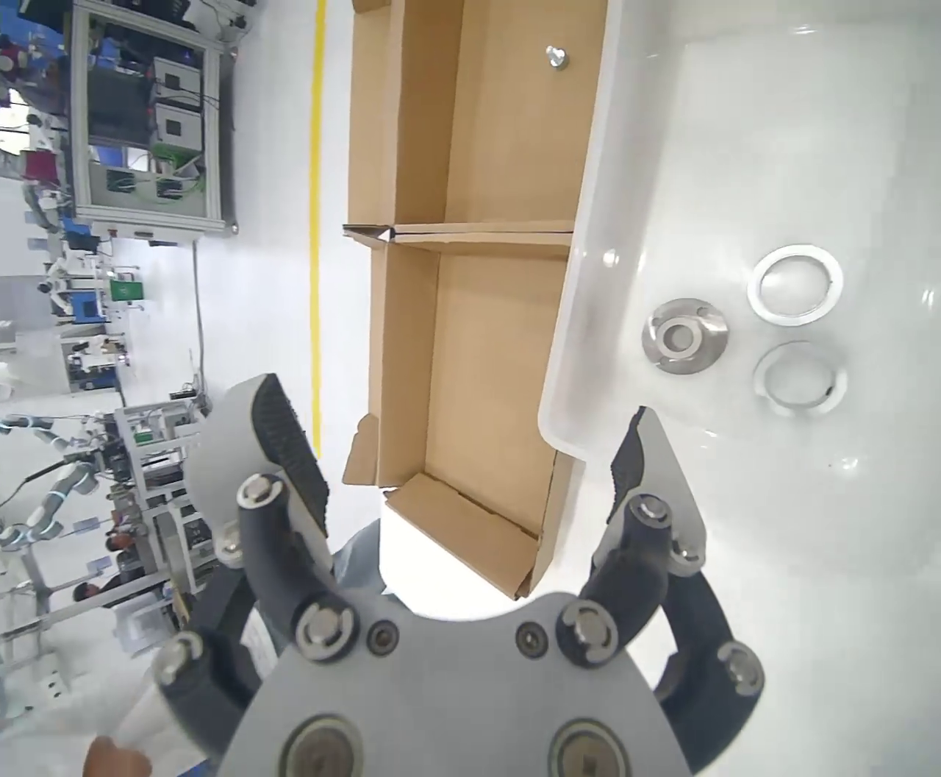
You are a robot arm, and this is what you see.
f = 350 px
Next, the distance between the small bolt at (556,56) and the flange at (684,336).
24.9 cm

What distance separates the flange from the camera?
24.4 cm

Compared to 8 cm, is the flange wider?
No

